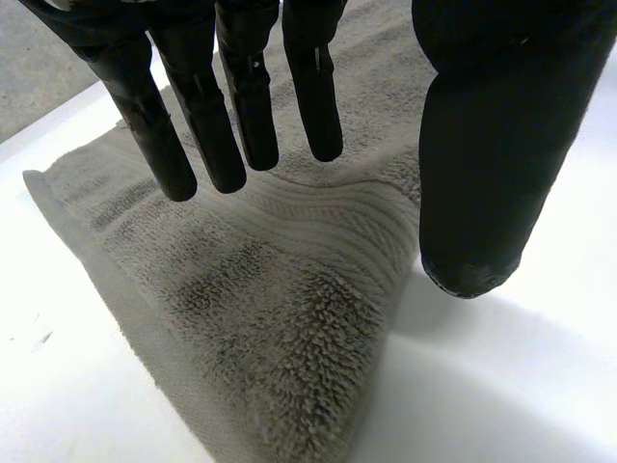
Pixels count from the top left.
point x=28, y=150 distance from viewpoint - 49.3cm.
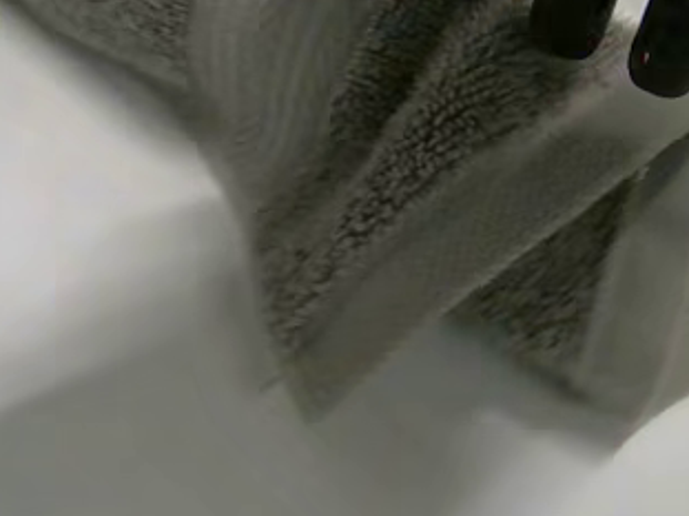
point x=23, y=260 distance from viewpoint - 17.5cm.
